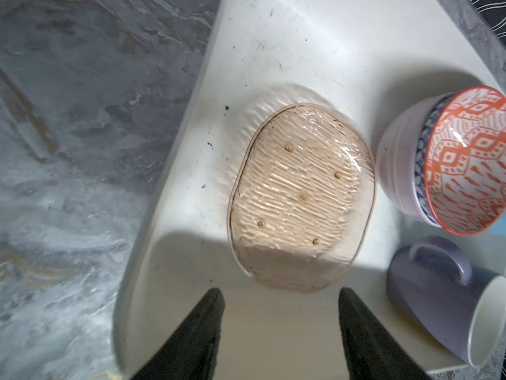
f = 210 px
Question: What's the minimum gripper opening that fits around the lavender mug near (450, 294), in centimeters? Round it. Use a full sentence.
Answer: A gripper closing on the lavender mug near (450, 294) needs an opening of about 8 centimeters.

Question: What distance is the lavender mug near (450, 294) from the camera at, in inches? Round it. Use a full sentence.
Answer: The z-distance from the camera to the lavender mug near (450, 294) is 8 inches.

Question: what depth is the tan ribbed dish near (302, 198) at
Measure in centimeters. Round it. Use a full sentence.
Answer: In camera coordinates, the tan ribbed dish near (302, 198) has a depth of 20 centimeters.

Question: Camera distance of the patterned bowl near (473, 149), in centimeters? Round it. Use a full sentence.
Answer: The patterned bowl near (473, 149) has a depth from the camera of 22 centimeters.

